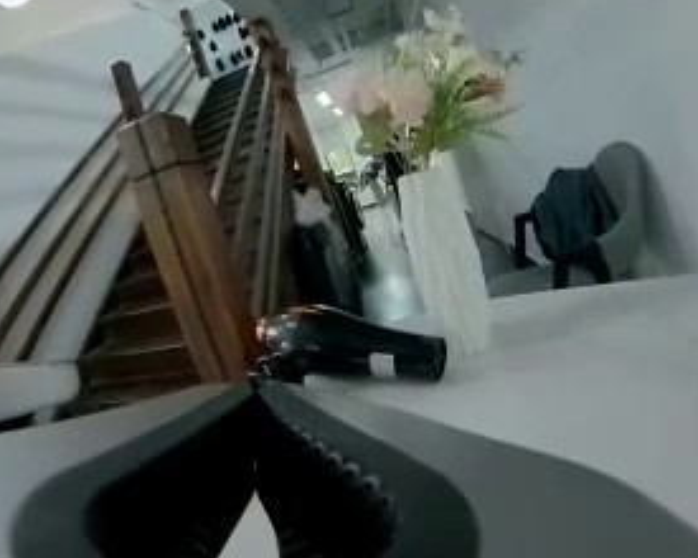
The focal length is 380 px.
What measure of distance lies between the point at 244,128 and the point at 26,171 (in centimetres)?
150.1

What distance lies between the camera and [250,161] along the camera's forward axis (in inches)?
63.21

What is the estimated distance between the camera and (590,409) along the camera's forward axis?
0.30 m

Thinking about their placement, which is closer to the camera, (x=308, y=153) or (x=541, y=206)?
(x=541, y=206)

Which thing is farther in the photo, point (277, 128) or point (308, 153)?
point (308, 153)

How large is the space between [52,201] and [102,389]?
1.23 meters

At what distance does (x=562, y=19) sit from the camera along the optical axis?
101.3 centimetres

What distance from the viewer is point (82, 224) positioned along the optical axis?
2179mm

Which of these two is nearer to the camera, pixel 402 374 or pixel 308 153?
pixel 402 374

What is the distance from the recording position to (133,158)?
855mm

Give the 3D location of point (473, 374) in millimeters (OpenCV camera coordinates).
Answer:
(129, 99, 406)

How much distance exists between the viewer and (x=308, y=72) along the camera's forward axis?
4164 mm

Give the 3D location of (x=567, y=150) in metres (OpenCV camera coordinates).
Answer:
(0.885, -0.470, 1.428)

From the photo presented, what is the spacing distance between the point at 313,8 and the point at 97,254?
9.598 feet

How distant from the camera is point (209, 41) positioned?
15.092 ft

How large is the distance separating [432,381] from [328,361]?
117mm

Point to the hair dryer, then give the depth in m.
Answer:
[351, 348], 0.437 m

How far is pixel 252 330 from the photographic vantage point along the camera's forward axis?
1.06 m
